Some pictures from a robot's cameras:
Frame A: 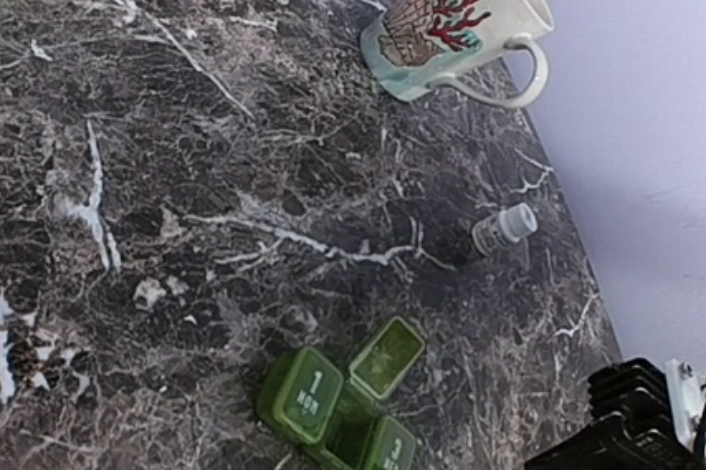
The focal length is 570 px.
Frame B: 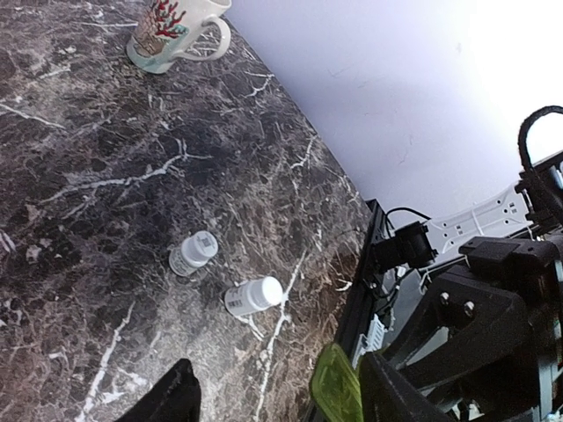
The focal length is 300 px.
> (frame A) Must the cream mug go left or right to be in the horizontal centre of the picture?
left
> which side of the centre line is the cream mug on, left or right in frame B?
left
